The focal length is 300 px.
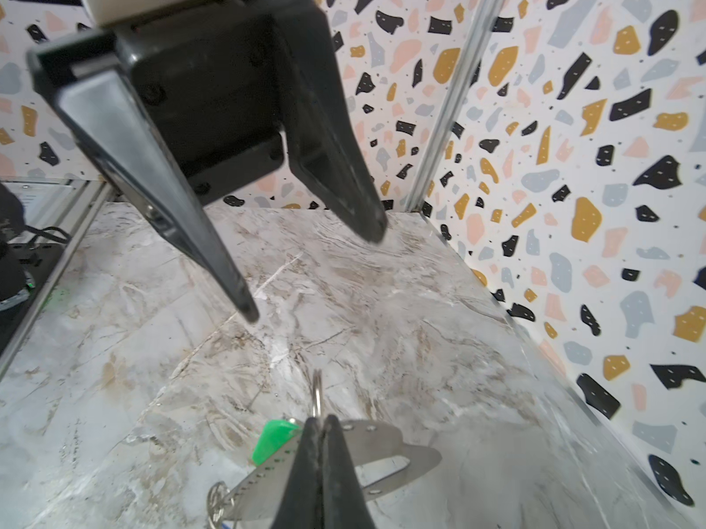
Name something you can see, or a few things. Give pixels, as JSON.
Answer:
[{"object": "green key", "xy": [273, 440]}, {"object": "keyring", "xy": [381, 440]}]

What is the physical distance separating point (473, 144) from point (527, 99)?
12.6 centimetres

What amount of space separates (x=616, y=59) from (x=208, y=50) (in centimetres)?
57.2

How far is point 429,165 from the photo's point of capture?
2.552ft

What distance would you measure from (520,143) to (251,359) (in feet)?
1.897

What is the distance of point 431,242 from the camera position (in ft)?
2.299

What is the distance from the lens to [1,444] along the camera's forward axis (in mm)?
240

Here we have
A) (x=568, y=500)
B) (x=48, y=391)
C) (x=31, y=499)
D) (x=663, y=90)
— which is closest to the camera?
(x=31, y=499)

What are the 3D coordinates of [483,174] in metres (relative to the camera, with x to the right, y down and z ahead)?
(0.267, -0.177, 0.652)

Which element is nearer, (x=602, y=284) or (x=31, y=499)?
(x=31, y=499)

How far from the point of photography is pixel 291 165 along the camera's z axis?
14.4 cm

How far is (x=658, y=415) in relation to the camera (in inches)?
16.61

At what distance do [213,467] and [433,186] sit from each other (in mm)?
724

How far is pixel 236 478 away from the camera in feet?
0.905

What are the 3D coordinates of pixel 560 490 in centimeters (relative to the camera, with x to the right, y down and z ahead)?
(22.8, 23.6, 36.0)

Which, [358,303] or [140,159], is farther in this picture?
[358,303]

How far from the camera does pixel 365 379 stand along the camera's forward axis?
394 mm

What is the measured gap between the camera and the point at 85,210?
0.491m
